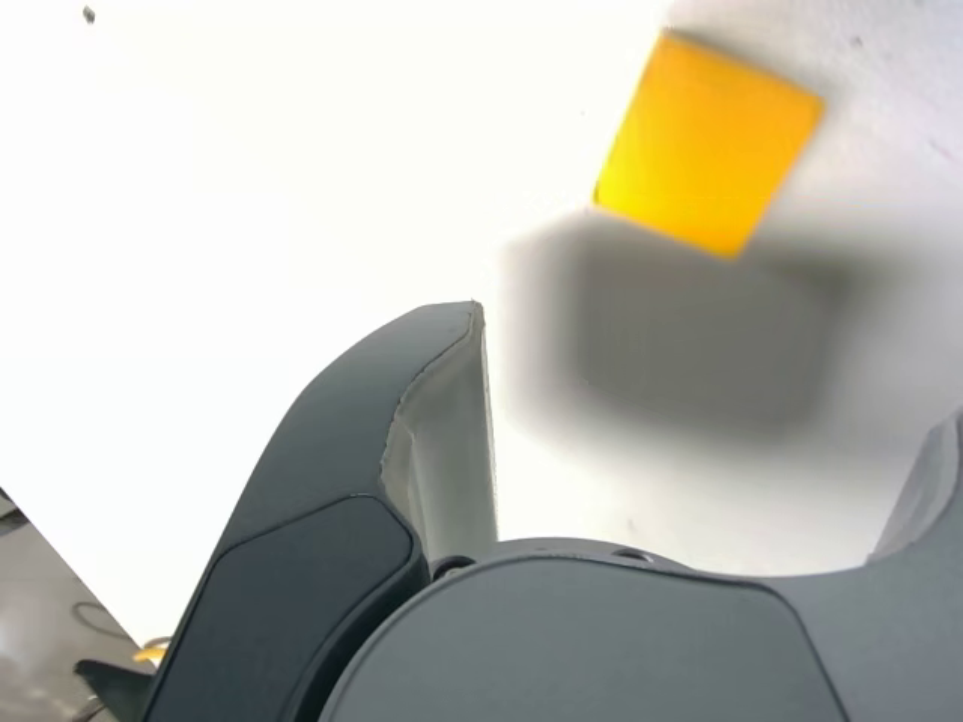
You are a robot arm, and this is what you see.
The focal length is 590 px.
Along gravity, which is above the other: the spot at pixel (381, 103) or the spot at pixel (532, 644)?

spot at pixel (532, 644)

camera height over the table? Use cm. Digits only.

18.8

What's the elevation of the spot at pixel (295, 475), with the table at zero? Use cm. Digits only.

13.9

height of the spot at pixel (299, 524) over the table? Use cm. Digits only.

14.6

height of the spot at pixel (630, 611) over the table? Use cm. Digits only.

15.2

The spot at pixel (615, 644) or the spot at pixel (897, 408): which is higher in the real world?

spot at pixel (615, 644)

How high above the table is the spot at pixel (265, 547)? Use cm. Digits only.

14.9

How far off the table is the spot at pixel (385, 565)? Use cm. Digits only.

14.9

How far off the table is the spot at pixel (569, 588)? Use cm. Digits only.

15.0

